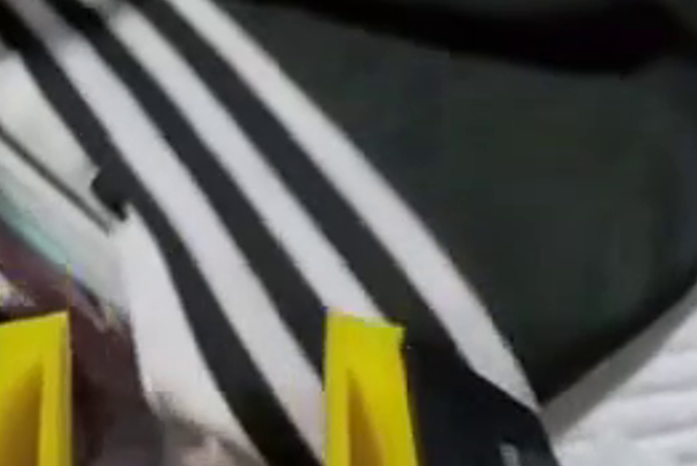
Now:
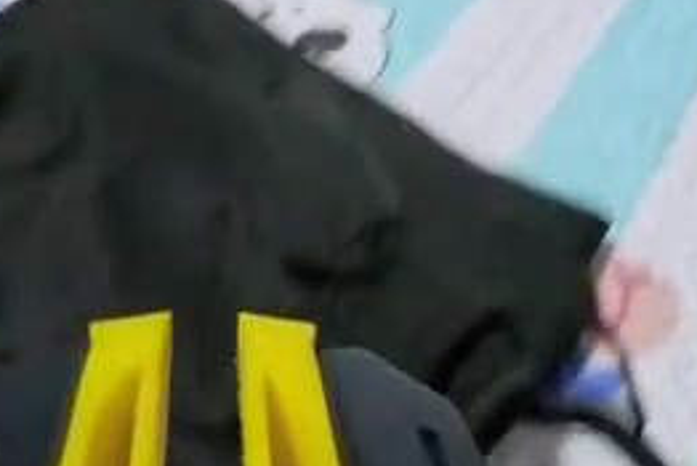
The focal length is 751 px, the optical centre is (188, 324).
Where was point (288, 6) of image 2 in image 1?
out of view
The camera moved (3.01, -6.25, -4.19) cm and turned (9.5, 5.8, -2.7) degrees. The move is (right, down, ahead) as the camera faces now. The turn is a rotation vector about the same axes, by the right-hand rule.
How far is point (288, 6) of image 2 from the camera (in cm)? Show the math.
Same point in image 1: out of view, so can't triangulate
Depth ≈ 39.9 cm
